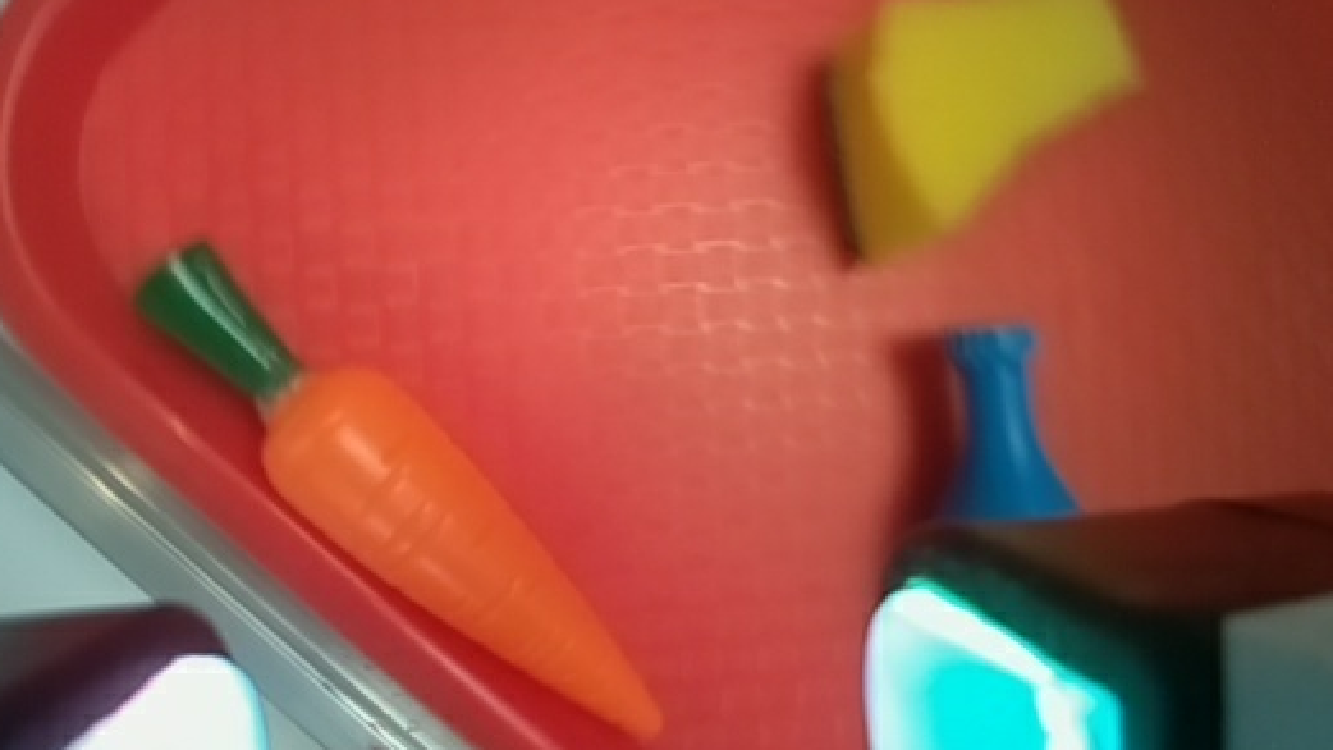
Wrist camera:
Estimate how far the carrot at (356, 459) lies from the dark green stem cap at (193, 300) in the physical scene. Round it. 4 cm
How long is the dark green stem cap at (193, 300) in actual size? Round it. 3 cm
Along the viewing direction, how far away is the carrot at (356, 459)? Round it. 14 cm
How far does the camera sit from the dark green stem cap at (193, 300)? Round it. 14 cm
